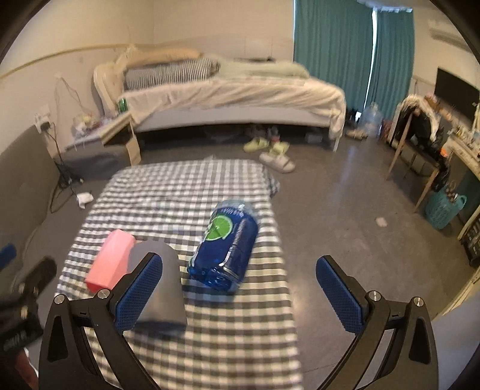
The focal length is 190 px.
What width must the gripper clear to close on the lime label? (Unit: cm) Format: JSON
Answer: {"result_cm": 2.9}
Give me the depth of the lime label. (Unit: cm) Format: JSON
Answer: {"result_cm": 21.8}
